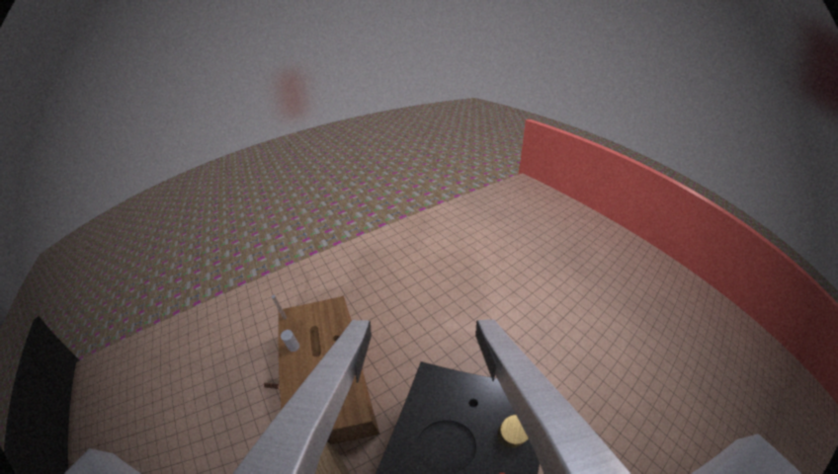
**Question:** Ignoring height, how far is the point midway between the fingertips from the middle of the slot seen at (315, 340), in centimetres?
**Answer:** 13 cm

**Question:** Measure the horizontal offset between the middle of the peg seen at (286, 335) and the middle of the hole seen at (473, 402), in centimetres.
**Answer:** 18 cm

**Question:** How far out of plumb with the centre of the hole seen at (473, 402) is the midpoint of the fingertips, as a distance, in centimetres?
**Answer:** 4 cm

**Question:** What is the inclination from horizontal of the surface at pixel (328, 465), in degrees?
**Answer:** 1 deg

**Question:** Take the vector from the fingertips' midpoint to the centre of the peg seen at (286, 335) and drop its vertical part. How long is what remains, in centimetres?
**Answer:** 14 cm

